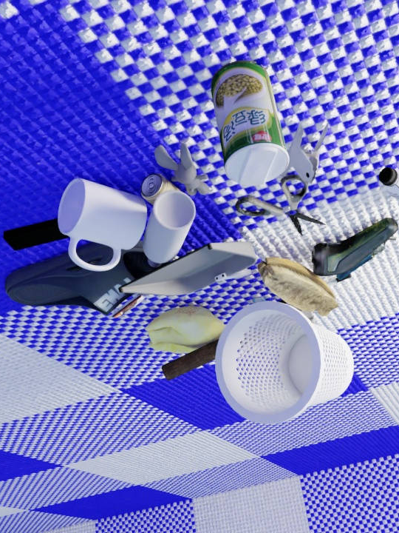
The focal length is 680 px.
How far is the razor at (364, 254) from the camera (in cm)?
115.0
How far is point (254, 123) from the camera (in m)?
0.689
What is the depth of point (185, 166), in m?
0.846
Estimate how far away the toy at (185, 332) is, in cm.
127.0
